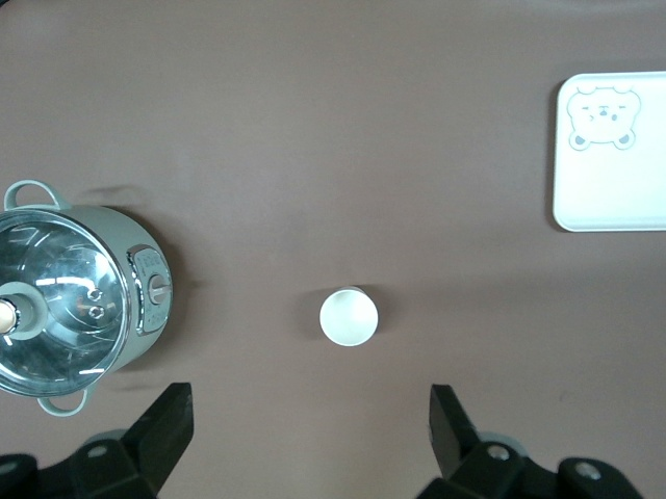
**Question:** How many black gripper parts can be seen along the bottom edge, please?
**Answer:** Two gripper parts

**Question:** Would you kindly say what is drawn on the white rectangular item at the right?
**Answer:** An upside-down bear outline

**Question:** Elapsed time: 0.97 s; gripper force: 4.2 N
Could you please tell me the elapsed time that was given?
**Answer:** The elapsed time given is 0.97 s.

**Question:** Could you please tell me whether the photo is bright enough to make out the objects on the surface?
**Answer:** Yes, the lighting is bright enough to see the objects clearly.

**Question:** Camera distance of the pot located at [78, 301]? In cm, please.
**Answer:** approximately 51.3 cm

